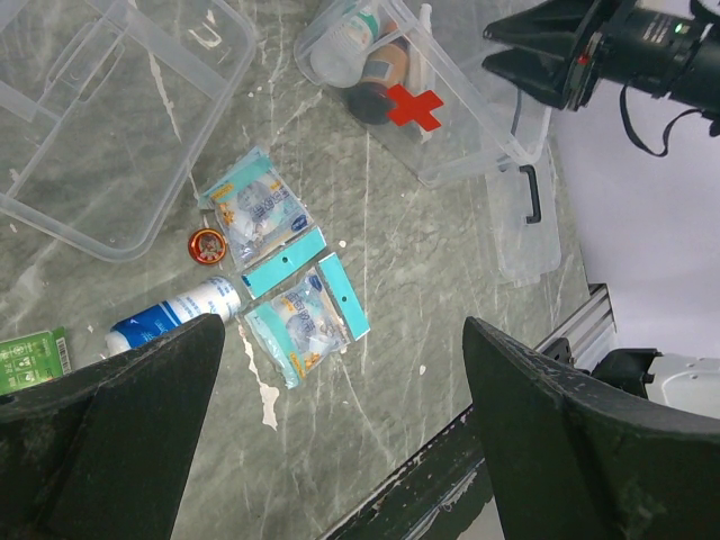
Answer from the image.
Question: How far in the gripper's pointing direction does the green box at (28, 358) lie beyond the fingertips?
(a) 7 millimetres (b) 59 millimetres (c) 15 millimetres (d) 30 millimetres
Answer: d

Question: Tell me how far the end effector's fingertips are from the blue-white tube.
(a) 38 millimetres (b) 62 millimetres (c) 103 millimetres (d) 170 millimetres
Answer: d

Question: What is the distance that the fingertips are from the small orange tin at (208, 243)?
(a) 200 millimetres (b) 93 millimetres
Answer: a

Question: Could you work out how far sideways the hand must move to line up with the green box?
(a) right 176 millimetres (b) left 176 millimetres
Answer: b

